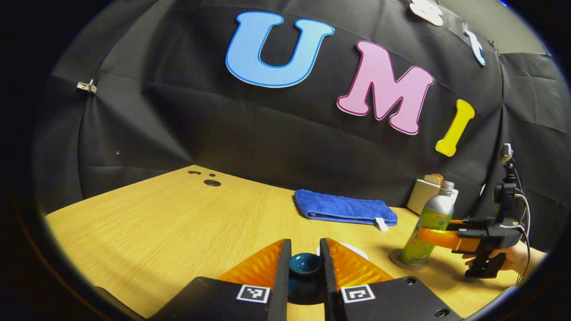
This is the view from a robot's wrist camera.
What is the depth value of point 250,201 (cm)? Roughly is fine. Depth: 47 cm.
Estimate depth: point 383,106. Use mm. Close to 568 mm.
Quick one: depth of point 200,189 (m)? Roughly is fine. Maybe 0.46 m.
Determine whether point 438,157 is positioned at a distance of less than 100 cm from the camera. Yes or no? yes
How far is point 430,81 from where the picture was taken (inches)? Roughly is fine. 20 in from the camera.
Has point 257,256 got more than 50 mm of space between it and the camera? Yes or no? yes
